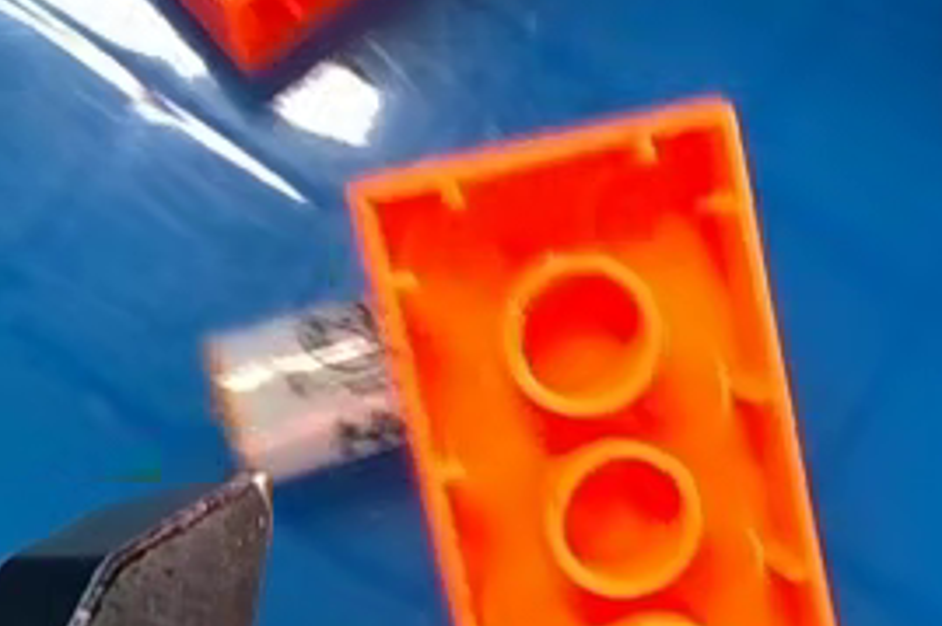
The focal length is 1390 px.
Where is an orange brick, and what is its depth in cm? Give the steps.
Location: (572, 295)
Opposite edges: (439, 550), (801, 466)
Size in the image = √((801 - 439)² + (550 - 466)²) = 372 px
True size ≈ 3.3 cm
Depth = focal length · true size / size in the image = 1390 · 3.3 / 372 = 12.3 cm
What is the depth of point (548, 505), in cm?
12.1
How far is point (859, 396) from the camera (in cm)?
14.5
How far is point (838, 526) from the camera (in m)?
0.142
